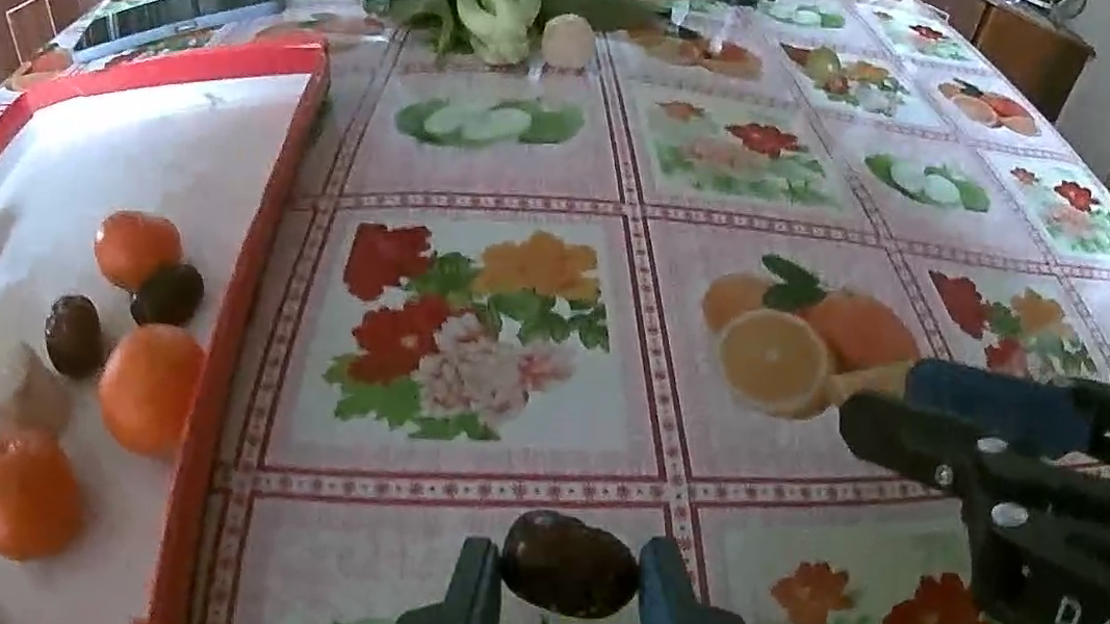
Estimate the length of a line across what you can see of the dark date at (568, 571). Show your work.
True size ≈ 1.8 cm
Opposite edges: (553, 613), (586, 523)
Apparent size = √((586 - 553)² + (613 - 523)²) = 96 px
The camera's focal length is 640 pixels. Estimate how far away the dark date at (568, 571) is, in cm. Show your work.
Distance from the camera = focal length · true size / apparent size = 640 · 1.8 / 96 = 12.0 cm
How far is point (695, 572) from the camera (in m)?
0.160
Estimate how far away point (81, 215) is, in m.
0.213
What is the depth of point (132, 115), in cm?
26.0
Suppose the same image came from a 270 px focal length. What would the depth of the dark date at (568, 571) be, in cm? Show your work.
Distance from the camera = focal length · true size / apparent size = 270 · 1.8 / 96 = 5.1 cm
